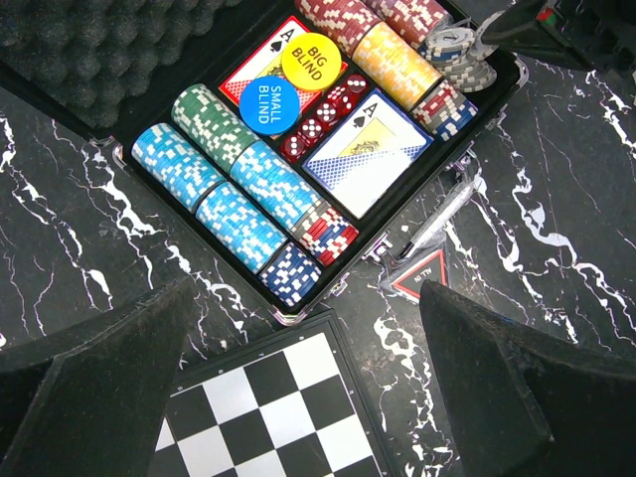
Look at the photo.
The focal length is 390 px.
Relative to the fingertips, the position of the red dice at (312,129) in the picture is higher.
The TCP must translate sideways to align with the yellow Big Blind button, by 0.3 centimetres to the right.
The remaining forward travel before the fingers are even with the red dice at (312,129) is 19.9 centimetres.
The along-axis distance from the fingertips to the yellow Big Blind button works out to 24.3 centimetres.
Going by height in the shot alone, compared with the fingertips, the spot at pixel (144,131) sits higher.
